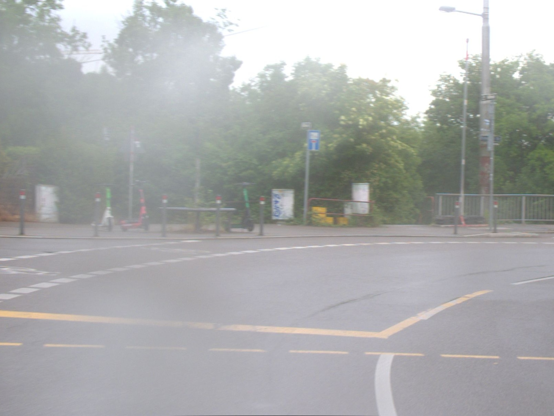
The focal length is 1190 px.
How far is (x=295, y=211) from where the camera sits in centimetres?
3971

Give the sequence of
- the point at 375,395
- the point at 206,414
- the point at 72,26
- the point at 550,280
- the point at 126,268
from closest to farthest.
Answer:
the point at 206,414
the point at 375,395
the point at 126,268
the point at 550,280
the point at 72,26

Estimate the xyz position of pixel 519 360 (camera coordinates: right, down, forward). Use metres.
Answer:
(2.25, 1.40, 11.05)

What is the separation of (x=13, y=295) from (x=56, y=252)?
6.25m

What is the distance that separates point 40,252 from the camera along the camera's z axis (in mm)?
20148

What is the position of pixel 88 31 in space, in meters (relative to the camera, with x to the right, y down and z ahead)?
(-8.90, -8.27, 55.98)

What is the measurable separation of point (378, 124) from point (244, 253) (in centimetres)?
1723

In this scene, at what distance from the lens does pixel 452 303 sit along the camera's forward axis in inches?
634

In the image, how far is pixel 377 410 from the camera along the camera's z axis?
325 inches

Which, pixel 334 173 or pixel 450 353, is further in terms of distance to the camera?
pixel 334 173

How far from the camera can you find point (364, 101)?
131 feet

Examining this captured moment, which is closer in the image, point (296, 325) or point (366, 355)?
point (366, 355)

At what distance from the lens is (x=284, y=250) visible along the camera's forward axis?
24259 millimetres

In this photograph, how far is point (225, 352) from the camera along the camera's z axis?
35.4ft

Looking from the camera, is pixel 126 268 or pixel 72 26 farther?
pixel 72 26

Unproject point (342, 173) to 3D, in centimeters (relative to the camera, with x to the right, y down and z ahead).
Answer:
(219, -115, 3972)

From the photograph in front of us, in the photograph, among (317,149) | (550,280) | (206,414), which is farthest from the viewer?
(317,149)

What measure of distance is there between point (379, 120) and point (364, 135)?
824 mm

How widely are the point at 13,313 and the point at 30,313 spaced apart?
24 cm

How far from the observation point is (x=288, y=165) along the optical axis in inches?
1590

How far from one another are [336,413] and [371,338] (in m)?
4.05

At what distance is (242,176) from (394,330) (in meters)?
29.0

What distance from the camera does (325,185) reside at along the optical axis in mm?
39901
